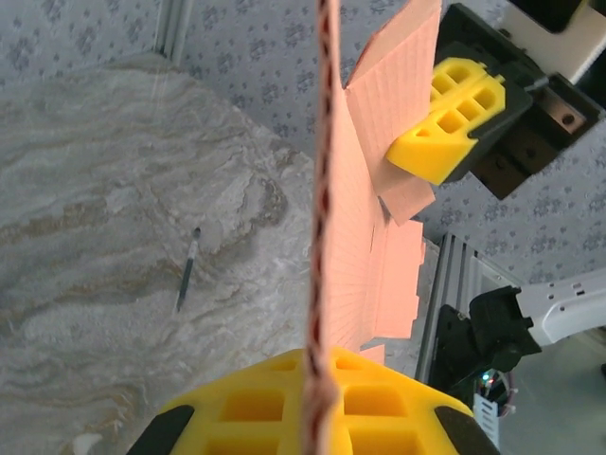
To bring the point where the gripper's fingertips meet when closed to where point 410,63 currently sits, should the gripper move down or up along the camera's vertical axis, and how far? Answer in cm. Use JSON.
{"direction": "up", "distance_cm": 9.3}

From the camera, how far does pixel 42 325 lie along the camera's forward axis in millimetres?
361

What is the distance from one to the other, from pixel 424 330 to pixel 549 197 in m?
0.36

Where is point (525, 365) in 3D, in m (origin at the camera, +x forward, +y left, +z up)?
(0.631, -0.374, -0.235)

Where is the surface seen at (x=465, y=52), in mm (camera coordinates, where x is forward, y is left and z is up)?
(195, -83, 93)

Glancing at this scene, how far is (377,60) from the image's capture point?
11.7cm

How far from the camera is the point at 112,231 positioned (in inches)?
18.03

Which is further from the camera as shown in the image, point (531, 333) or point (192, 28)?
point (192, 28)

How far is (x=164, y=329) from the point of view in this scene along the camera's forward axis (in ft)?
1.35

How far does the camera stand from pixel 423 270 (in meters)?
0.68

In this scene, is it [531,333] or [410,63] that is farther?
[531,333]

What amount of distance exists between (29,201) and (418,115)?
1.522 feet

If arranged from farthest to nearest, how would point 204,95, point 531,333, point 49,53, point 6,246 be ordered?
1. point 204,95
2. point 49,53
3. point 531,333
4. point 6,246

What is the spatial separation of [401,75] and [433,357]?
1.672 feet

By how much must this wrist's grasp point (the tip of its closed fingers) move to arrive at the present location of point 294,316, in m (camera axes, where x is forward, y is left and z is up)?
(0.402, 0.018, -0.082)

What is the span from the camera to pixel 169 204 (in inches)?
20.65

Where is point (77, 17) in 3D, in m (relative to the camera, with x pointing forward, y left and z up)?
(0.582, 0.365, 0.333)

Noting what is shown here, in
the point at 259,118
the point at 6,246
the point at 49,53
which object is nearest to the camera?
the point at 6,246

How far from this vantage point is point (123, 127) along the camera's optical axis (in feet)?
1.91

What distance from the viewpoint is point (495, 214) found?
0.74 meters

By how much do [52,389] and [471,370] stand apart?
1.623 feet

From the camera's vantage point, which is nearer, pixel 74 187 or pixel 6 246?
pixel 6 246

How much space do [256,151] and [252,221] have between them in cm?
17.7

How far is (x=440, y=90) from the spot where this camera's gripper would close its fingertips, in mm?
159

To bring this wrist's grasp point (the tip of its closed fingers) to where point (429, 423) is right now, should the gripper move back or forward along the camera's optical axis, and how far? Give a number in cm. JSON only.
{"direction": "back", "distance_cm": 3.6}

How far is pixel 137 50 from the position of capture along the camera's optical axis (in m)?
0.74

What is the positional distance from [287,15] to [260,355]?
0.60 m
